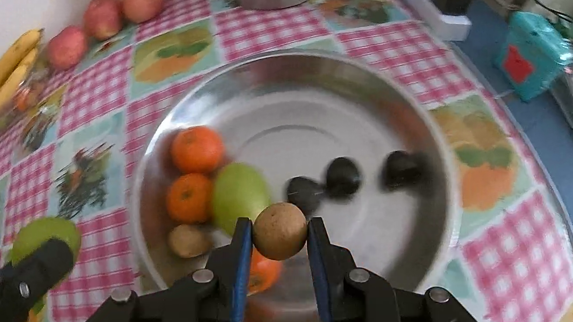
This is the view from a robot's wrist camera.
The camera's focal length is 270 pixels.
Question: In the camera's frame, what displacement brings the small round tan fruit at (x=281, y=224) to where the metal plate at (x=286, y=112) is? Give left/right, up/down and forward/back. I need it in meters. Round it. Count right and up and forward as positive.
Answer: 0.01, 0.07, 0.12

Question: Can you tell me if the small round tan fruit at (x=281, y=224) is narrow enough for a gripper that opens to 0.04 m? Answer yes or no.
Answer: yes

